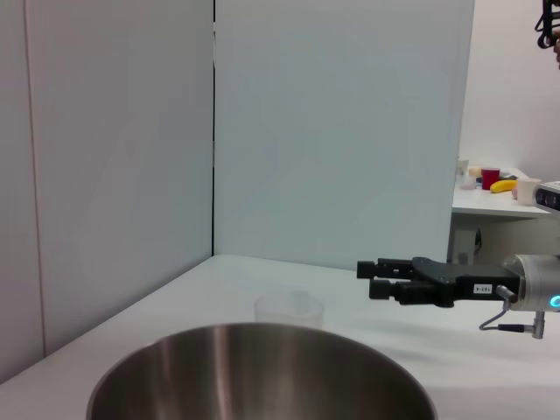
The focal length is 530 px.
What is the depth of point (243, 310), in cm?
70.6
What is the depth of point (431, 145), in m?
0.802
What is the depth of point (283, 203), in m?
0.891
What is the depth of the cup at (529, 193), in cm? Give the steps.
True span: about 8.7 cm
Opposite edges: (529, 178), (529, 205)
Span in pixels = 205 - 178 = 27 px
Distance = focal length * true span / span in pixels = 530 * 8.7 / 27 = 170.8 cm
